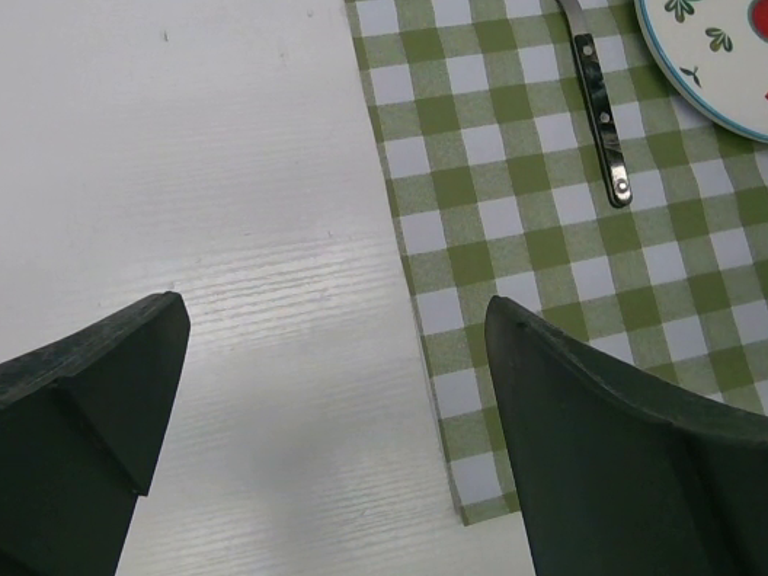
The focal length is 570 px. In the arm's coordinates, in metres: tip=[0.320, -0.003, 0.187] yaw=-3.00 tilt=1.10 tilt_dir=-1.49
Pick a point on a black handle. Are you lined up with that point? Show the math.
Black handle: pixel (585, 48)
Spot straight below the gripper: (309, 331)
Gap right in the picture ≈ 0.176 m
Gap up in the picture ≈ 0.183 m
Picture right, in the arm's axes = (cos(yaw), sin(yaw)) = (cos(-3.00), sin(-3.00)) = (-0.990, -0.141)
Picture up, in the arm's axes = (-sin(yaw), cos(yaw)) = (0.141, -0.990)
Move = gap right · picture right + gap up · picture up = 0.176 · (-0.990, -0.141) + 0.183 · (0.141, -0.990) = (-0.148, -0.206) m
Target = tip + move = (0.320, -0.003) + (-0.148, -0.206) = (0.172, -0.209) m
Length of the move = √((-0.148)² + (-0.206)²) = 0.254 m
Lined up (within 0.02 m)? 0.254 ≥ 0.02, so no
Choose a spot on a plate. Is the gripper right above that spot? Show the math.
Plate: pixel (745, 9)
Spot straight below the gripper: (309, 331)
Gap right in the picture ≈ 0.299 m
Gap up in the picture ≈ 0.224 m
Picture right, in the arm's axes = (cos(yaw), sin(yaw)) = (cos(-3.00), sin(-3.00)) = (-0.990, -0.141)
Picture up, in the arm's axes = (-sin(yaw), cos(yaw)) = (0.141, -0.990)
Move = gap right · picture right + gap up · picture up = 0.299 · (-0.990, -0.141) + 0.224 · (0.141, -0.990) = (-0.264, -0.264) m
Target = tip + move = (0.320, -0.003) + (-0.264, -0.264) = (0.056, -0.267) m
Length of the move = √((-0.264)² + (-0.264)²) = 0.373 m
Lined up (within 0.02 m)? 0.373 ≥ 0.02, so no
